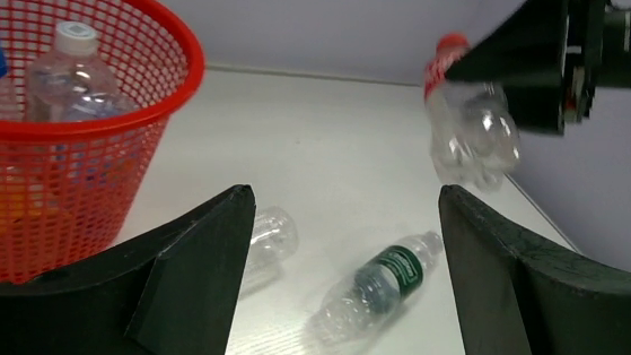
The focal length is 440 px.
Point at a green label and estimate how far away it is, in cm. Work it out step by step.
Location: (397, 259)
Opposite edges: (384, 250), (418, 286)
Apparent size = sqrt((418 - 384)^2 + (286 - 250)^2) = 50 px
True size ≈ 5.8 cm
Depth = focal length * true size / apparent size = 440 * 5.8 / 50 = 51.0 cm
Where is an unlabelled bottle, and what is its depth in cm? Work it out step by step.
Location: (475, 137)
Opposite edges: (428, 116), (506, 108)
Apparent size = sqrt((506 - 428)^2 + (116 - 108)^2) = 78 px
True size ≈ 5.2 cm
Depth = focal length * true size / apparent size = 440 * 5.2 / 78 = 29.3 cm
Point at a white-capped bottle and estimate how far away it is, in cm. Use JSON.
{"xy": [71, 70], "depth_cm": 37.4}
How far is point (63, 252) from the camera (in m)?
0.37
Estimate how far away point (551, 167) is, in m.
0.93
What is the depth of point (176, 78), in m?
0.41
